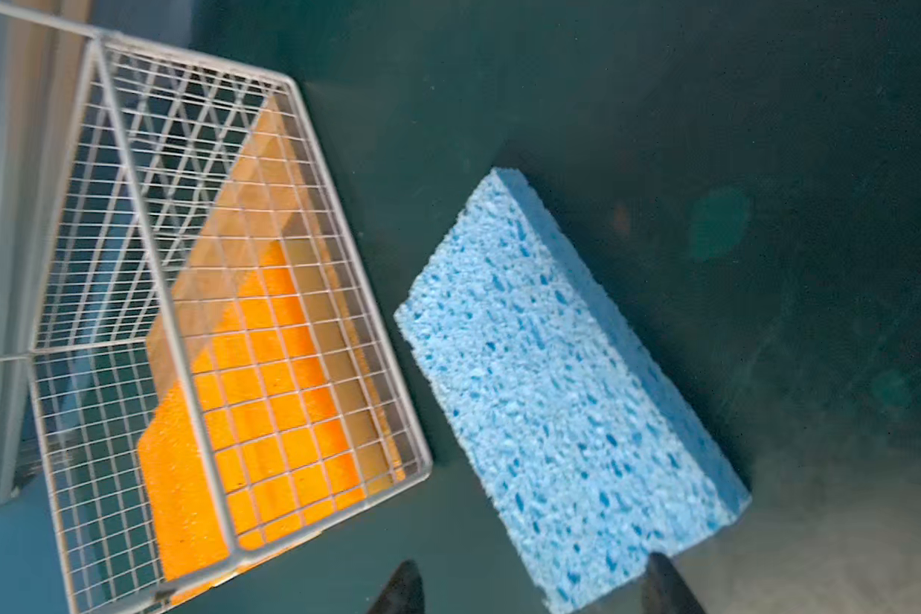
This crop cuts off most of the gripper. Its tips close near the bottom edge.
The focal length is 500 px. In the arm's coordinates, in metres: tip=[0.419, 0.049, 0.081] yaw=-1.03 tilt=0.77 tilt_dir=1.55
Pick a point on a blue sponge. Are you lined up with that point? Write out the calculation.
Blue sponge: pixel (610, 481)
Spot straight below the gripper: (643, 481)
Gap right in the picture ≈ -0.010 m
Gap up in the picture ≈ -0.003 m
Picture right, in the arm's axes = (cos(yaw), sin(yaw)) = (cos(-1.03), sin(-1.03)) = (0.515, -0.857)
Picture up, in the arm's axes = (-sin(yaw), cos(yaw)) = (0.857, 0.515)
Move = gap right × picture right + gap up × picture up = -0.010 × (0.515, -0.857) + (-0.003) × (0.857, 0.515) = (-0.008, 0.007) m
Goal = tip + move = (0.419, 0.049) + (-0.008, 0.007) = (0.411, 0.056) m
Length of the move = √((-0.008)² + 0.007²) = 0.011 m
Lined up (within 0.02 m)? 0.011 < 0.02, so yes
